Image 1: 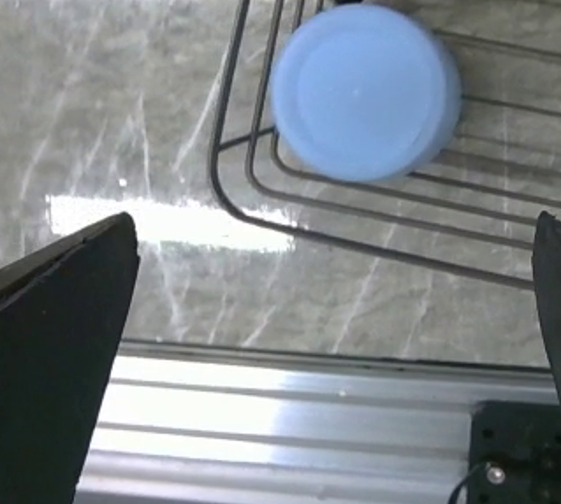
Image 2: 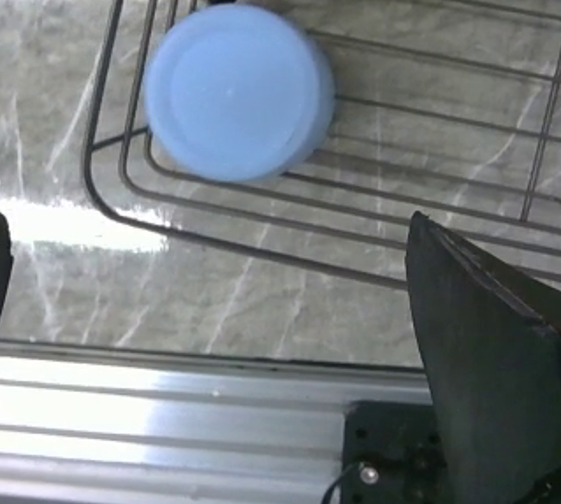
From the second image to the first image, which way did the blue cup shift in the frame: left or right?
Right
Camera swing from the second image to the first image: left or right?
Left
